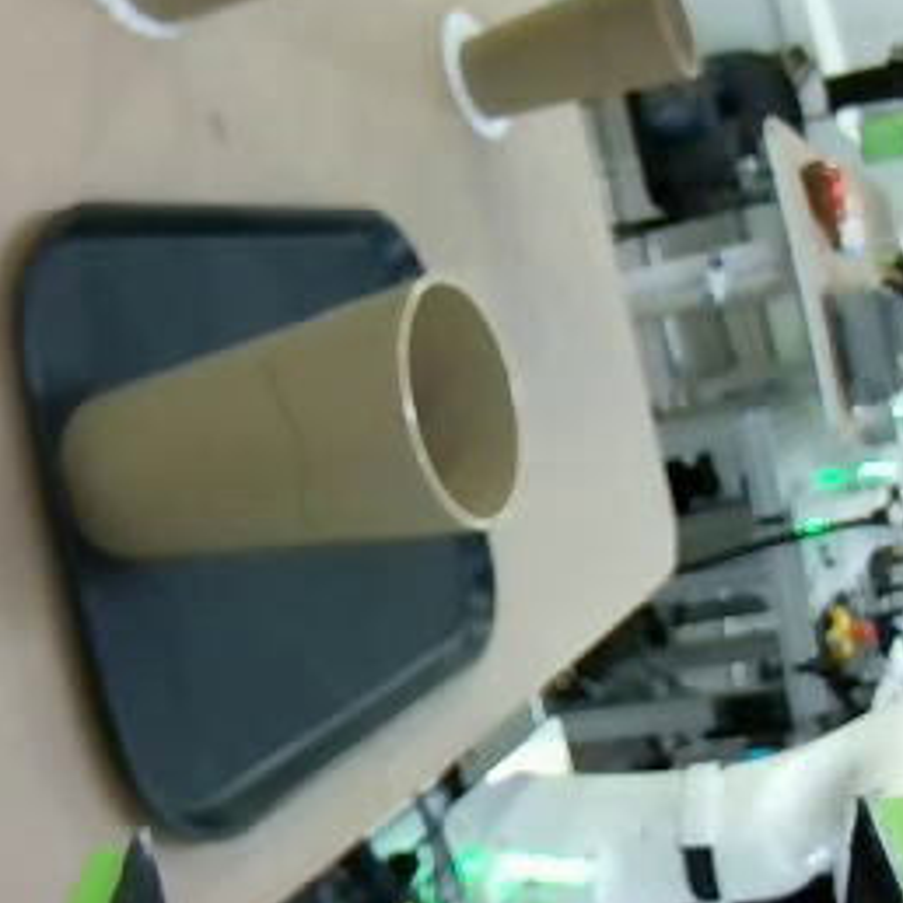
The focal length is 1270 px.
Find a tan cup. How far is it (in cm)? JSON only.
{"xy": [358, 421], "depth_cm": 39.2}
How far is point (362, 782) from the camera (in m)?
0.601
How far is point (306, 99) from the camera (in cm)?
69.0
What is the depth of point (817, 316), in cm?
209.3
